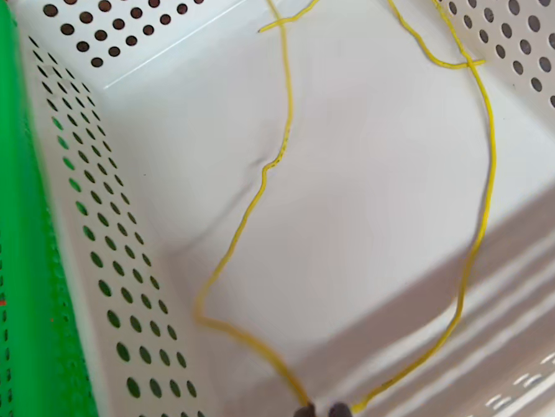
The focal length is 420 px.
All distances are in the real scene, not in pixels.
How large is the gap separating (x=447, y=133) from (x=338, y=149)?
2.67 inches

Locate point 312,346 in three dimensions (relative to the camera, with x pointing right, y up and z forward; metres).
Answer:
(0.019, -0.068, 0.224)

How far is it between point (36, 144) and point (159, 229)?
84 mm

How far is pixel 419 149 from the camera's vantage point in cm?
24.6

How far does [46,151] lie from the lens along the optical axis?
218mm

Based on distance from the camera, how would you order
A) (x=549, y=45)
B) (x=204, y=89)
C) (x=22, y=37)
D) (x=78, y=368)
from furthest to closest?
(x=204, y=89)
(x=22, y=37)
(x=549, y=45)
(x=78, y=368)

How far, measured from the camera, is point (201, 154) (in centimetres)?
29.2

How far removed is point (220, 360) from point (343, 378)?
67mm

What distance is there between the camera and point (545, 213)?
0.211m

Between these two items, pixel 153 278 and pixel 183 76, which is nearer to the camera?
pixel 153 278

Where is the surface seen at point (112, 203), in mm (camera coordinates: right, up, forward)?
(-94, 3, 256)

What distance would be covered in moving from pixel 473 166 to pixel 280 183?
0.117m

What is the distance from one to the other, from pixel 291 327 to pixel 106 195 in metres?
0.128

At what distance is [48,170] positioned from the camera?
0.695ft

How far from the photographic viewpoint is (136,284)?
225 mm

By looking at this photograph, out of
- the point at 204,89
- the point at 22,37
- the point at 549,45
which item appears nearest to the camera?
the point at 549,45

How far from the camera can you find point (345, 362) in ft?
0.708

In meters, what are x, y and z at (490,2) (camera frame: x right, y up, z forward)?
(0.120, 0.108, 0.220)

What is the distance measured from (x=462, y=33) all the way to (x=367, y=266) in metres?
0.156

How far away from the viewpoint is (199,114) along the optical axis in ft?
1.002

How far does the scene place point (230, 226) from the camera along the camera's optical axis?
0.264 m

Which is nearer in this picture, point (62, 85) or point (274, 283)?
point (274, 283)

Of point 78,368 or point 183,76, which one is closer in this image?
point 78,368
